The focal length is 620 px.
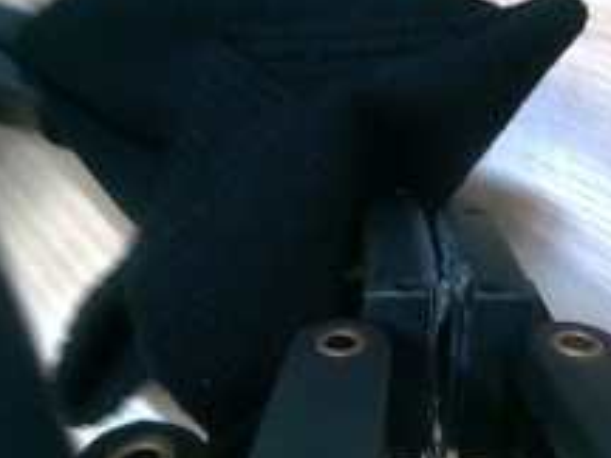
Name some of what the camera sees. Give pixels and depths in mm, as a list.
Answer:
- cloth [272, 148]: 98 mm

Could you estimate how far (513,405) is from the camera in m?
0.076

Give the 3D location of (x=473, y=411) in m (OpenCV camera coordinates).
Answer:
(0.022, 0.024, 0.079)

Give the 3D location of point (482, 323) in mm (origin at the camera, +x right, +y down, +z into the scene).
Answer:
(22, 12, 75)

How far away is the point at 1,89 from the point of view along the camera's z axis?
0.463ft

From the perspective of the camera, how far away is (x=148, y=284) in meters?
0.094

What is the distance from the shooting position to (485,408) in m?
0.079

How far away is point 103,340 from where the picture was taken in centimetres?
11.2

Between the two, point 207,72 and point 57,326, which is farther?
point 57,326

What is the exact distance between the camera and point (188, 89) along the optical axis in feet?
0.380

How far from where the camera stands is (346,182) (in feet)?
0.318

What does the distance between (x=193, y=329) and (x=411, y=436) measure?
3.4 centimetres

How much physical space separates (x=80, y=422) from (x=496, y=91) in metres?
0.098

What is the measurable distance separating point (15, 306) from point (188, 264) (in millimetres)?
81

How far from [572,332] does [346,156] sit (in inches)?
1.71

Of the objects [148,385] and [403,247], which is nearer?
[403,247]

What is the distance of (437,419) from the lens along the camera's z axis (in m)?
0.084

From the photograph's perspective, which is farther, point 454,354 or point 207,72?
point 207,72
